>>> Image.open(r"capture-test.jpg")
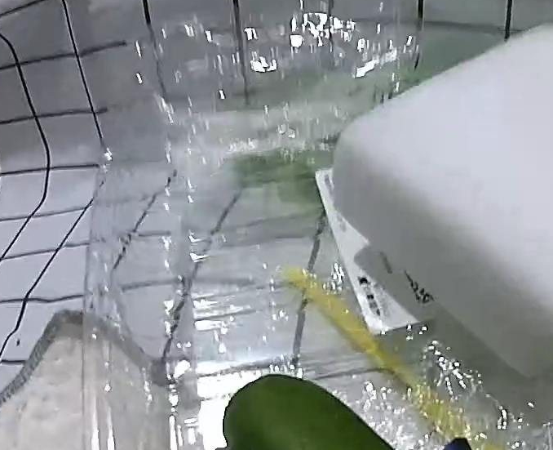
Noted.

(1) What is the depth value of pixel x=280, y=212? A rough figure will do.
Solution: 0.24 m.
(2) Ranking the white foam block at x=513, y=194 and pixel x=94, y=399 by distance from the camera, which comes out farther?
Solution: pixel x=94, y=399
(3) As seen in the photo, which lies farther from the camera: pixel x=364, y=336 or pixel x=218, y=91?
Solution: That would be pixel x=218, y=91.
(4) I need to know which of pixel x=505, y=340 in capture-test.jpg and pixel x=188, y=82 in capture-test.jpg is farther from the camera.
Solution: That's pixel x=188, y=82 in capture-test.jpg.
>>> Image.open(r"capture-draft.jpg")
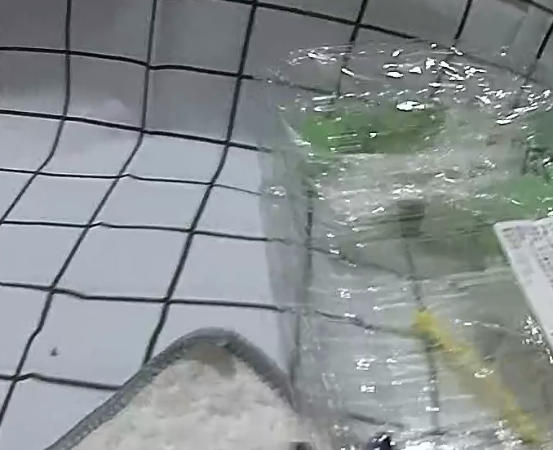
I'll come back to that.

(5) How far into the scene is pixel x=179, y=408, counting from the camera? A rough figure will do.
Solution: It's roughly 0.13 m from the lens.
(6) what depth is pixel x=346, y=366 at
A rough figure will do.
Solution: Approximately 0.15 m.
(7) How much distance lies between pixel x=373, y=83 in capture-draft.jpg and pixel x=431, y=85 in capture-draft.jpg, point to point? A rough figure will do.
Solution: It's about 0.03 m.
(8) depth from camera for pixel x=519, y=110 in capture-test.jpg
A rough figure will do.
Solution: 0.11 m from the camera.
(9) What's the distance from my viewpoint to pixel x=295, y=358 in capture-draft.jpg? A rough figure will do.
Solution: Pixel x=295, y=358 in capture-draft.jpg sits about 0.16 m away.
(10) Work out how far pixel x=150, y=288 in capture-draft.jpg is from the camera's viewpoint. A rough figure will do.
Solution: Roughly 0.18 m.
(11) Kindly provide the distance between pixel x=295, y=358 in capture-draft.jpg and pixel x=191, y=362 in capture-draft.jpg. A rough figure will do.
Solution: Looks like 0.04 m.
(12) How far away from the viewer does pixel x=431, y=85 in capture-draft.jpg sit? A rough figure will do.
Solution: Close to 0.24 m.
